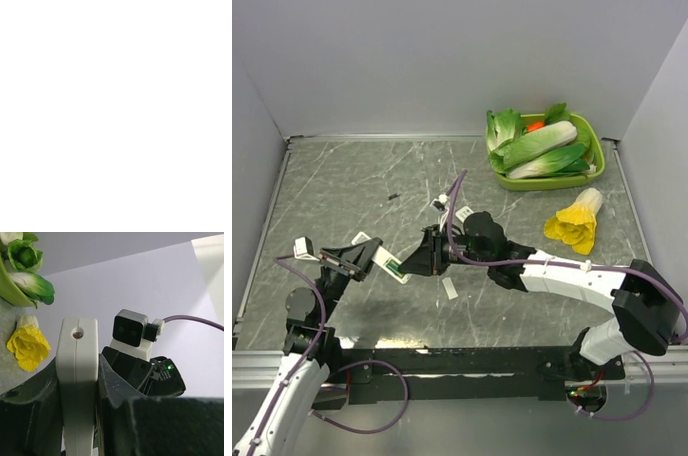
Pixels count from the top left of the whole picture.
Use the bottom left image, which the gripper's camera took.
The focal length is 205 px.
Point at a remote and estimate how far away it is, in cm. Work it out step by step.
Position in the image: (76, 362)
Edge pixels: (59, 386), (95, 386)
Apparent size = 95 − 59 = 36 px
Real size ≈ 1.7 cm
Distance = focal length × real size ÷ apparent size = 205 × 1.7 ÷ 36 = 9.7 cm
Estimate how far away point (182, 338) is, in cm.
94.5
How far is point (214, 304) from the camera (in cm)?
102.5
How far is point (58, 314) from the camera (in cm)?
95.7
